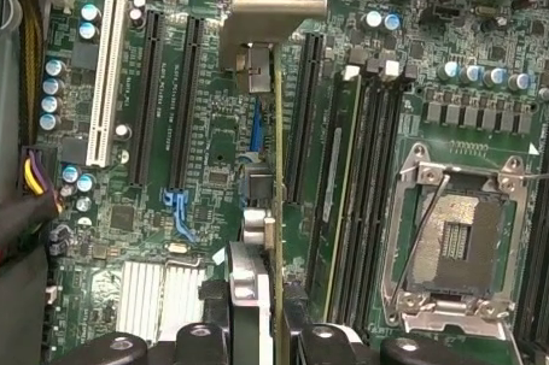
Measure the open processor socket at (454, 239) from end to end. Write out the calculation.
Physical span ≈ 8.8 cm
Opposite edges: (443, 329), (464, 166)
Span in the image = sqrt((464 - 443)^2 + (329 - 166)^2) = 164 px
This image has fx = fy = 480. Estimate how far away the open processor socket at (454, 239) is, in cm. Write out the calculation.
Distance from the camera = focal length * physical span / span in the image = 480 * 8.8 / 164 = 25.8 cm
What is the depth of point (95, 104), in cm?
23.2
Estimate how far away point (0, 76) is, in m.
0.211
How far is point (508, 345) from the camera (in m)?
0.259
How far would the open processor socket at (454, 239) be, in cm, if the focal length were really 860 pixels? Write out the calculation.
Distance from the camera = focal length * physical span / span in the image = 860 * 8.8 / 164 = 46.1 cm
